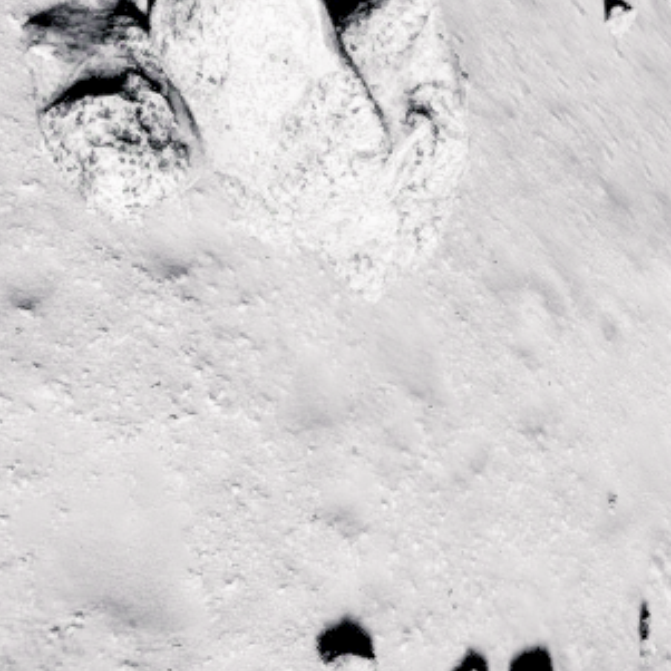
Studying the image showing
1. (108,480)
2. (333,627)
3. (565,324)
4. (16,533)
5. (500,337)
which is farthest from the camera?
(565,324)

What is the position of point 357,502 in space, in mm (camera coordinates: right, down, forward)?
(285, 1884, 8119)

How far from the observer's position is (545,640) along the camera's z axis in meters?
9.43

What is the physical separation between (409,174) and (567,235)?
527 centimetres

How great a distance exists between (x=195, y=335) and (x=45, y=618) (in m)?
2.81

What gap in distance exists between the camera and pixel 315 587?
7.56 metres

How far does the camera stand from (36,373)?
639cm

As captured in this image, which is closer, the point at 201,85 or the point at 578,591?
the point at 201,85

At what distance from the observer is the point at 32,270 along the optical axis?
6.62 metres

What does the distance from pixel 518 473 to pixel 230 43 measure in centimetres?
667

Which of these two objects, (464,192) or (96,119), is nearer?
(96,119)

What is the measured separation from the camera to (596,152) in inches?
521

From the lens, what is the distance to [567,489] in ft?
34.3

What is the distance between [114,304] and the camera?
22.9 ft

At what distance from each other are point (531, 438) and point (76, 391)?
6423 millimetres

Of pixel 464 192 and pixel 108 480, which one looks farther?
pixel 464 192

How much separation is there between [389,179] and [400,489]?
3647mm

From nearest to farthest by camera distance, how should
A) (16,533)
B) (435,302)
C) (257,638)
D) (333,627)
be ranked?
1. (16,533)
2. (257,638)
3. (333,627)
4. (435,302)

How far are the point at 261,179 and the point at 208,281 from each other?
1.24 m

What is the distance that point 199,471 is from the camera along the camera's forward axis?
708 centimetres

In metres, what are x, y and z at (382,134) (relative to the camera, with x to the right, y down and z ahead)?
(0.49, -2.01, 7.08)

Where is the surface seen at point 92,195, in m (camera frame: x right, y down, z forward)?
(-2.24, -1.32, 6.88)

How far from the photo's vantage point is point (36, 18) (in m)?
7.27
